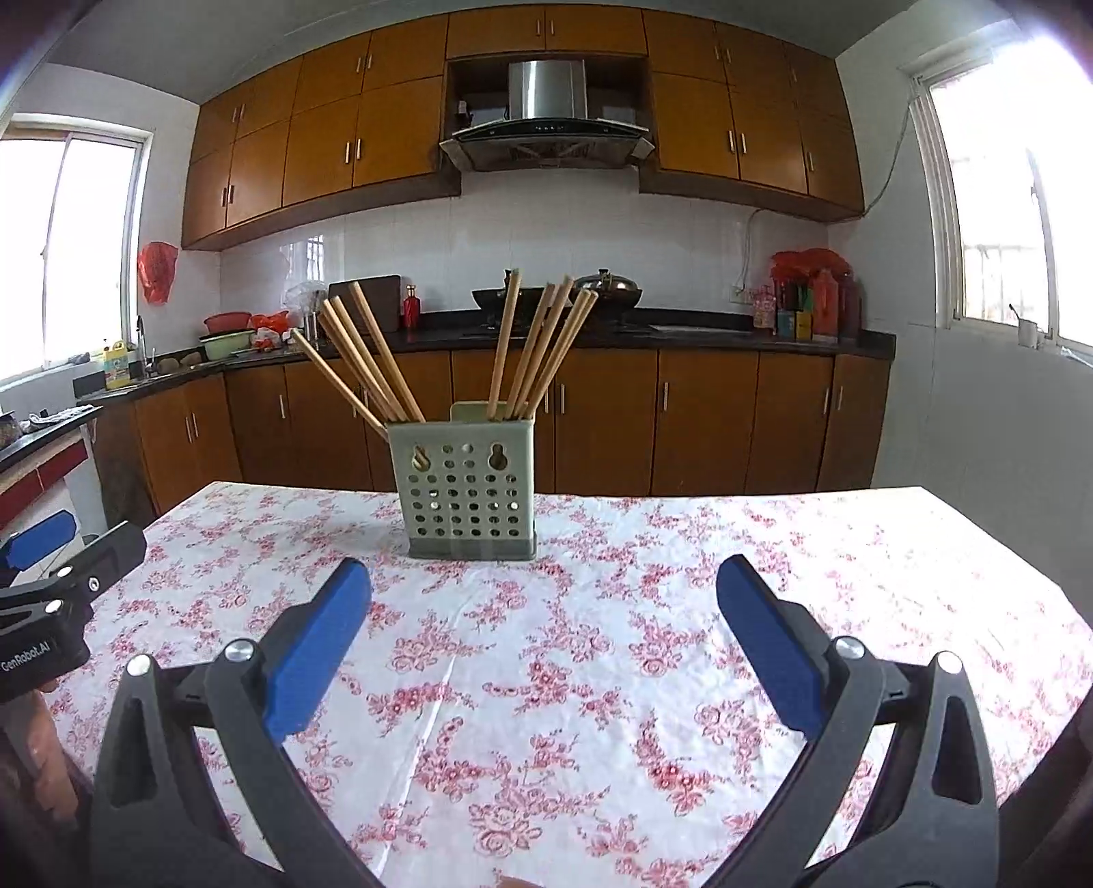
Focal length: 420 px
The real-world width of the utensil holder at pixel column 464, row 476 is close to 127 millimeters.
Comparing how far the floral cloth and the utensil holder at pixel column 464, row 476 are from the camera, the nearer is the floral cloth.
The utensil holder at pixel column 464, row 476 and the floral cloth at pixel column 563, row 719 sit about 222 millimeters from each other.
